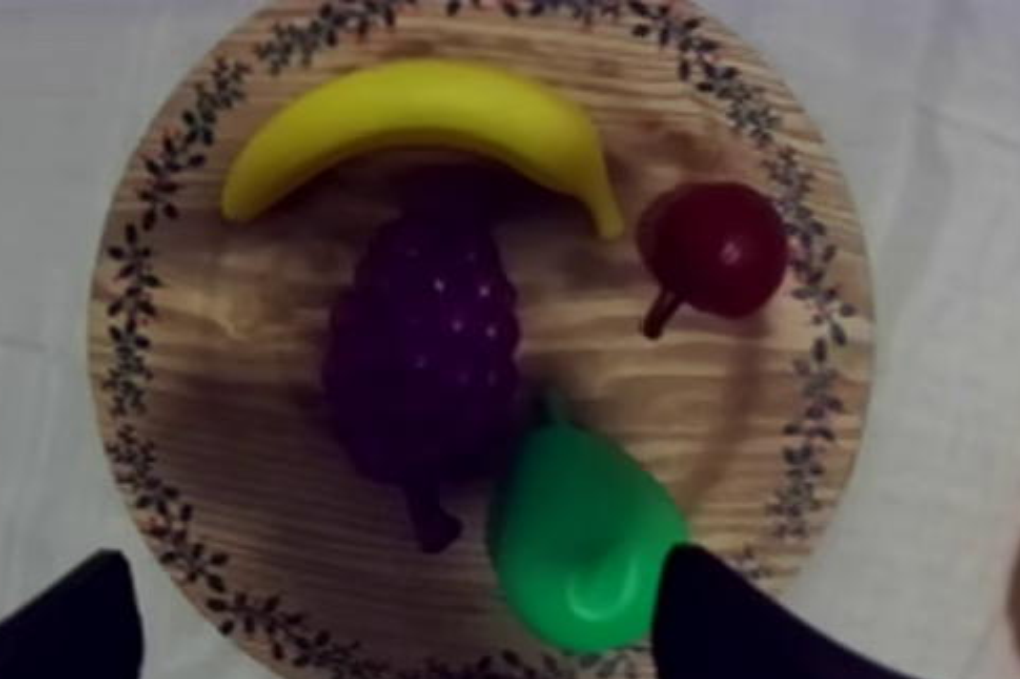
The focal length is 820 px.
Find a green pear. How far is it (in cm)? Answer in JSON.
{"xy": [583, 537], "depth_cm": 23.9}
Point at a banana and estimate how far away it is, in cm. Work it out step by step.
Pixel: (415, 118)
Edge pixels: (253, 136), (602, 151)
Apparent size = √((602 − 253)² + (151 − 136)²) = 349 px
True size ≈ 12.1 cm
Distance = focal length × true size ÷ apparent size = 820 × 12.1 ÷ 349 = 28.4 cm
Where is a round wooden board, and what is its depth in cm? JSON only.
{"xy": [131, 295], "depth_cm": 30.4}
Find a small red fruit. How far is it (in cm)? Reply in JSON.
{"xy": [716, 240], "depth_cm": 25.0}
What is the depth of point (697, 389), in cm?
28.6
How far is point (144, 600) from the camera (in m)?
0.319
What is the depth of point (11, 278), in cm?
32.1
